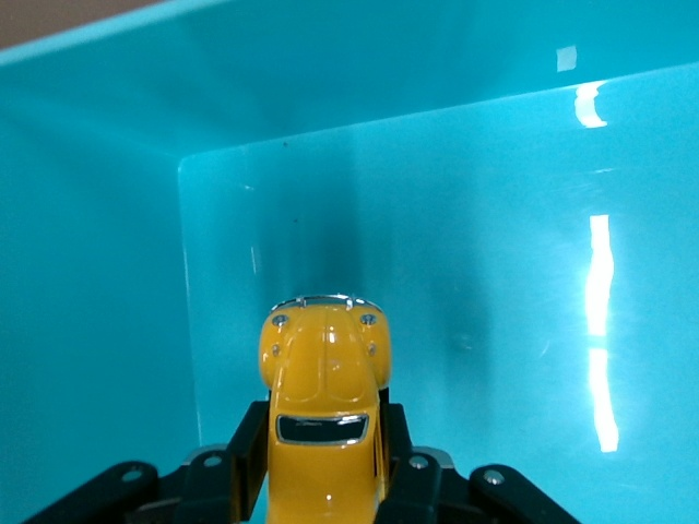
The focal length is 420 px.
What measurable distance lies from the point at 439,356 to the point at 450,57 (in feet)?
0.415

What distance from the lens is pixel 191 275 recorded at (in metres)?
0.234

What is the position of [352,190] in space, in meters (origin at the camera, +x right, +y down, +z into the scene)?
(0.000, -0.037, 0.207)

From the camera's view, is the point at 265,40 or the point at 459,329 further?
the point at 459,329

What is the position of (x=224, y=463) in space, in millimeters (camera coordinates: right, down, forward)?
(-35, 54, 115)

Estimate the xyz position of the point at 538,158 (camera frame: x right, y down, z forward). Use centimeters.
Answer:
(8.1, -4.7, 18.3)

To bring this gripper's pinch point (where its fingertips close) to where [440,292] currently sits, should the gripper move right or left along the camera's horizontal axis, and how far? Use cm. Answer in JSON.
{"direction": "right", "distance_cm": 5.1}

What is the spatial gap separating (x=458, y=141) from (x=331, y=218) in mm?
70

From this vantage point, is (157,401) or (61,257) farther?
(157,401)

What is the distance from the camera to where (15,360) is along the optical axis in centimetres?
15.6

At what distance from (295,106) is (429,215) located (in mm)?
77

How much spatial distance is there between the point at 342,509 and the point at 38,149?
6.98 inches

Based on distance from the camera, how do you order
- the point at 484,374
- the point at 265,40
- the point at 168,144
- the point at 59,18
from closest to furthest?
the point at 265,40
the point at 484,374
the point at 168,144
the point at 59,18

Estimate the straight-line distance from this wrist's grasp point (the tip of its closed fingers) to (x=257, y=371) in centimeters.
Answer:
7.0

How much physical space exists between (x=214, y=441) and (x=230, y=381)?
0.120ft

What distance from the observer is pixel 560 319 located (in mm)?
183

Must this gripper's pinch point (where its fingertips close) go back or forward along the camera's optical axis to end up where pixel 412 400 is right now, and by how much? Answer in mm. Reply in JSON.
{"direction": "forward", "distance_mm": 38}

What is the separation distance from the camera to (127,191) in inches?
8.14

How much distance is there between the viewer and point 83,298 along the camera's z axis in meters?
0.182

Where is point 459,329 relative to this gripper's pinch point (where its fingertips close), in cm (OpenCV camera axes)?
(5.9, -3.3, 3.1)

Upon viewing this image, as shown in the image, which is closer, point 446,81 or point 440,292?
point 446,81

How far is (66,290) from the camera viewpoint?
6.91 inches

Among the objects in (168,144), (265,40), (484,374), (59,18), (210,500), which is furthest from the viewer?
(59,18)

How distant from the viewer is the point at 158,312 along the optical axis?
0.217 m

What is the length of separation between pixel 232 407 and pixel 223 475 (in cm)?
12.3

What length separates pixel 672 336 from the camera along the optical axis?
172 millimetres

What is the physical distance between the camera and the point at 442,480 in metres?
0.116
